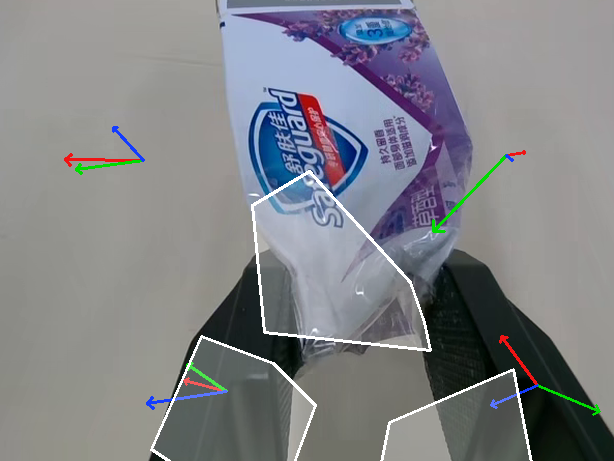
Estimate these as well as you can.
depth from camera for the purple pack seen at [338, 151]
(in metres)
0.092
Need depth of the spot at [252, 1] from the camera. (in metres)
0.120
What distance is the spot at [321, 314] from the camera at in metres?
0.073
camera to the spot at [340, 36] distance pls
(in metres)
0.113
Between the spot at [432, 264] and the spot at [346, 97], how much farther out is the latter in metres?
0.025
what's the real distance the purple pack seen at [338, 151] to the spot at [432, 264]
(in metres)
0.033
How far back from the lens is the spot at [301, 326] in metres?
0.073
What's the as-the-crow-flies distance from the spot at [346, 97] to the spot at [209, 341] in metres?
0.068
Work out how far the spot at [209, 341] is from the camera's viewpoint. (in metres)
0.063
